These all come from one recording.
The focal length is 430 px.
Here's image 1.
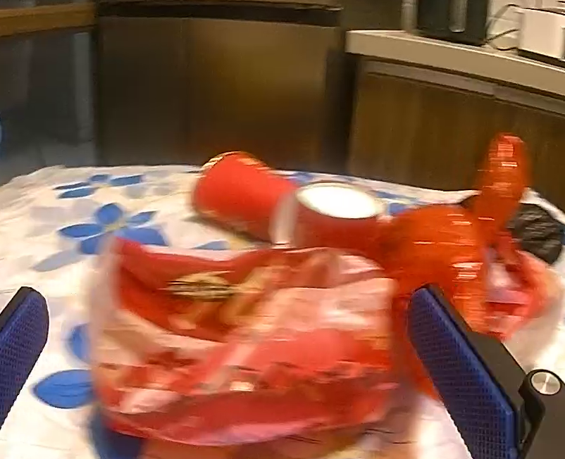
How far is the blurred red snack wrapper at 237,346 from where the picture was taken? 0.174 m
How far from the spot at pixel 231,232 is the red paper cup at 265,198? 0.050 m
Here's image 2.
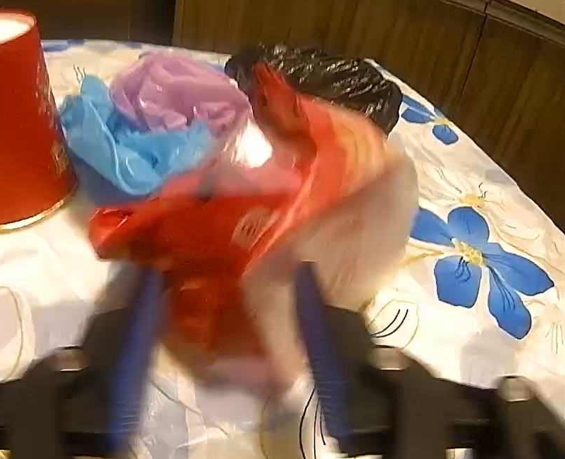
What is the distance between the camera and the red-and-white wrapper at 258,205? 0.114 m
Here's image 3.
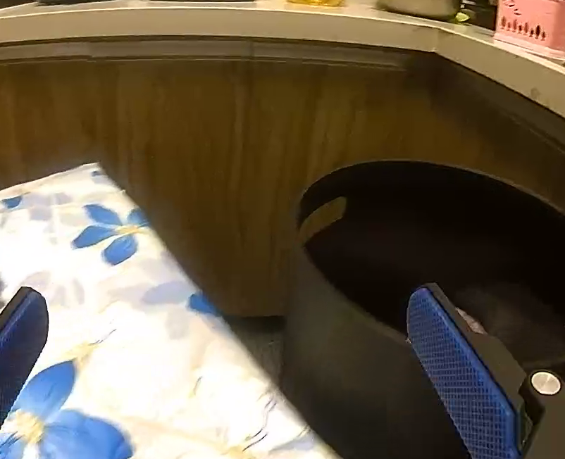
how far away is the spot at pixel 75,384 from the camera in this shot 0.217 m
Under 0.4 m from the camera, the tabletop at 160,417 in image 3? yes
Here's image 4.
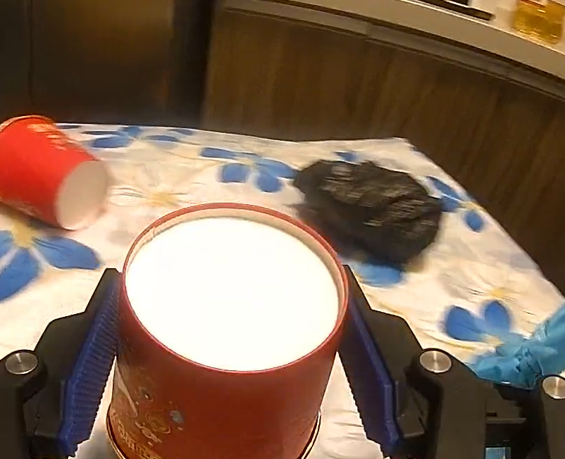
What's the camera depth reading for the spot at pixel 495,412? 0.072 m
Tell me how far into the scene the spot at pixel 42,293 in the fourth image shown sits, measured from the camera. 0.220 m
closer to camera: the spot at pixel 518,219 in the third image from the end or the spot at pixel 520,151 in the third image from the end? the spot at pixel 518,219 in the third image from the end
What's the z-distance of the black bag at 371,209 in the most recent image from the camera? 0.290 m
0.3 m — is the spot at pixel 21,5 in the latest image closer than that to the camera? no
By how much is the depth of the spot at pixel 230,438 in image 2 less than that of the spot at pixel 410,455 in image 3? 0.086 m
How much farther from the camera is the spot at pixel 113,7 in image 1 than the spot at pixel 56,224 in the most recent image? 0.762 m
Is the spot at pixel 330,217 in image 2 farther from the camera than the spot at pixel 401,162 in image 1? no
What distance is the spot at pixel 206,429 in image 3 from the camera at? 0.213 m
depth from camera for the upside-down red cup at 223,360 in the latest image 0.081 m
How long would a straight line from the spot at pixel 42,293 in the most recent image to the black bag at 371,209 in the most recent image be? 0.214 m
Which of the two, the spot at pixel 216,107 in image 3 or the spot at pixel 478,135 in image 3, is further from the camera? the spot at pixel 216,107 in image 3
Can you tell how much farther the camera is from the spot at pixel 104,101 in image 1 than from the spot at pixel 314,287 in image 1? 0.973 m
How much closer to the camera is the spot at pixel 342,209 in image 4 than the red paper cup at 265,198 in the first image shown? 0.047 m
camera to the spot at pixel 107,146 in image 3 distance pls 0.761 m
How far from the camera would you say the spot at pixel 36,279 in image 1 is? 0.272 m
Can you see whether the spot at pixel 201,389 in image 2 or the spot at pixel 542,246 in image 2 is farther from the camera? the spot at pixel 542,246 in image 2
